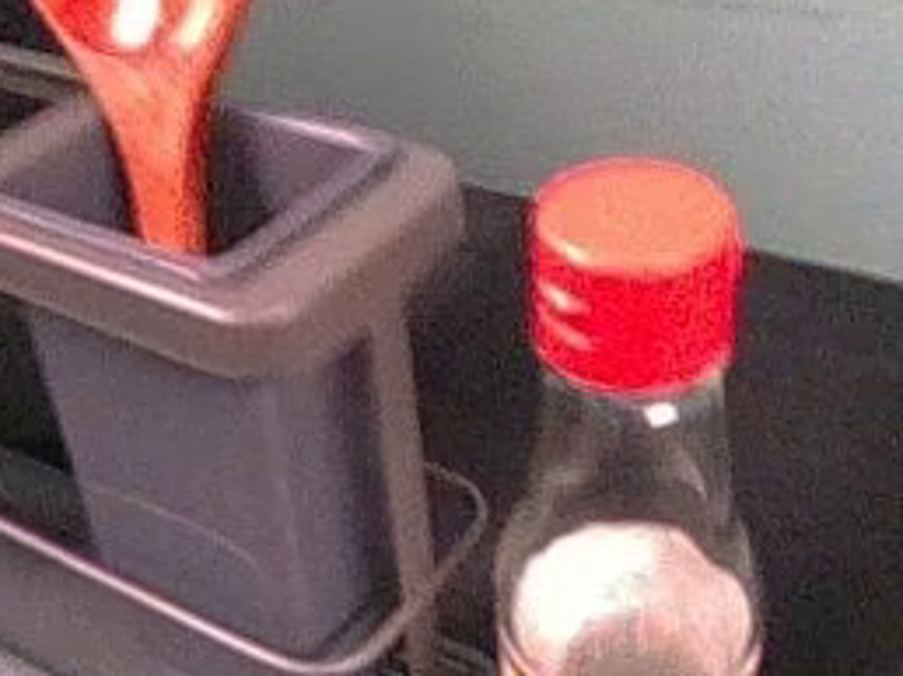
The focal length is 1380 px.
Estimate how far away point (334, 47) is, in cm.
92.7
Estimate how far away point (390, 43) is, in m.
0.897
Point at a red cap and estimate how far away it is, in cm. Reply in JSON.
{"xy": [642, 253], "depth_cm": 19.1}
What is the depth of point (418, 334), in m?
0.474
